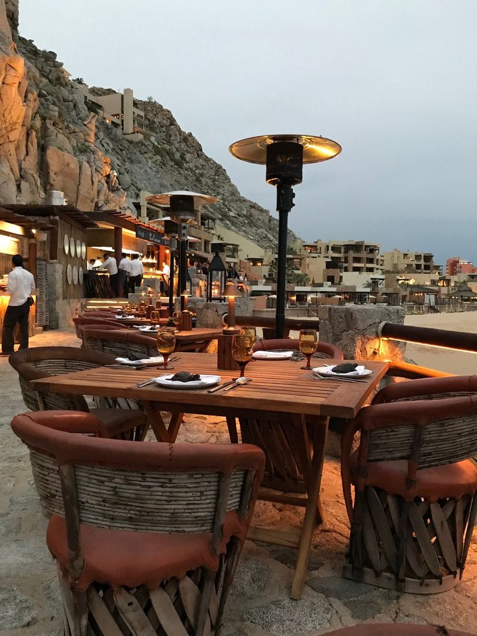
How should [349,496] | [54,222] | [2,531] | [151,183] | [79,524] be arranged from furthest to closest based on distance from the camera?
[151,183], [54,222], [2,531], [349,496], [79,524]

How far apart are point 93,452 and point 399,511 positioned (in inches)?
53.4

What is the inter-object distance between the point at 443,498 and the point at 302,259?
6305 cm

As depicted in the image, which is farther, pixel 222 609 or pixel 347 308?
pixel 347 308

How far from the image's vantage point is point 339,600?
2.05 meters

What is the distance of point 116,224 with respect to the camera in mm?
19453

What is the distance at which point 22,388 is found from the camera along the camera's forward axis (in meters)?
2.69

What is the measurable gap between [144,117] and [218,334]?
3079 inches

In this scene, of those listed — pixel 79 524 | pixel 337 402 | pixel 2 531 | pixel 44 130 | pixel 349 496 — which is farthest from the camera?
pixel 44 130

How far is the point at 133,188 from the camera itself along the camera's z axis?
52.5 metres

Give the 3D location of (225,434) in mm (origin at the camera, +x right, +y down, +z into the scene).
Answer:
(-114, 1003, 4453)

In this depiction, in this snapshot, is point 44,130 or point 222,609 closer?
point 222,609

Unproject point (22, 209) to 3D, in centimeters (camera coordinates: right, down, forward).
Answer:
(-557, -279, 1336)

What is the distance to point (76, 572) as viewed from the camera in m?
1.32

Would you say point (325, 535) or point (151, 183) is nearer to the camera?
point (325, 535)

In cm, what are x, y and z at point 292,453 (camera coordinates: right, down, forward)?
(30, 76, 290)

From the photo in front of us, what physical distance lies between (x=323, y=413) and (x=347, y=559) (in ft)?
2.67

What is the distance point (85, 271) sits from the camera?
17.1 metres

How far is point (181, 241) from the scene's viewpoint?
6.75 metres

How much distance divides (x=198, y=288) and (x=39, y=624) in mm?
15237

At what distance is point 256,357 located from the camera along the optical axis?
9.98 feet

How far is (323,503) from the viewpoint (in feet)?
9.96

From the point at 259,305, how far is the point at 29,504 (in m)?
20.9
